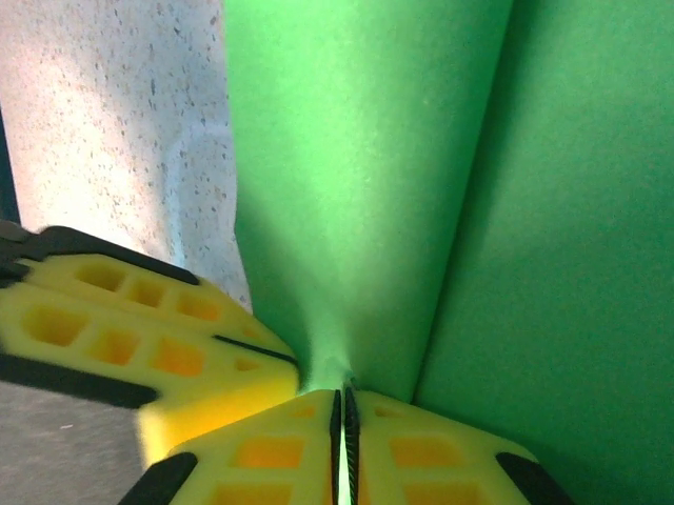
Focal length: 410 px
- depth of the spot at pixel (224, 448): 65 millimetres
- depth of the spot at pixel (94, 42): 183 millimetres
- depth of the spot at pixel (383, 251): 81 millimetres
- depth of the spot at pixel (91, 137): 212 millimetres
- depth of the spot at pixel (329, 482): 58 millimetres
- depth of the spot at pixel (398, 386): 86 millimetres
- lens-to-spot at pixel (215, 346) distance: 92 millimetres
